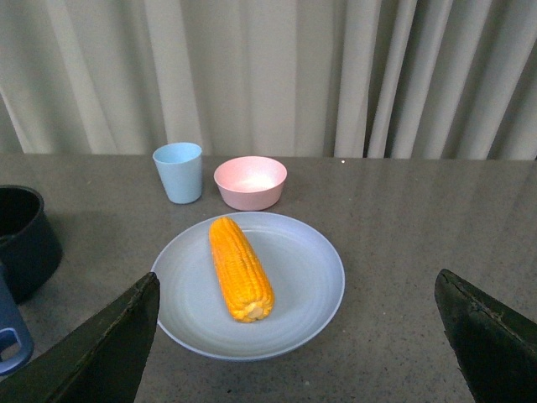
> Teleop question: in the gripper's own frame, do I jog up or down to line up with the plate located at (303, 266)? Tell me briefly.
Move the gripper down.
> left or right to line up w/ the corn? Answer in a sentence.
To reach the corn, the hand has to go left.
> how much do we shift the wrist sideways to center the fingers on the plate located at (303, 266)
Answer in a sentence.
Centering the tool tip on the plate calls for a sideways translation of 3.5 cm right.
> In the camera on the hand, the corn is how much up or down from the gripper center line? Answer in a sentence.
Seen from the wrist camera, the corn sits off the gripper axis vertically, at 17.6 cm down.
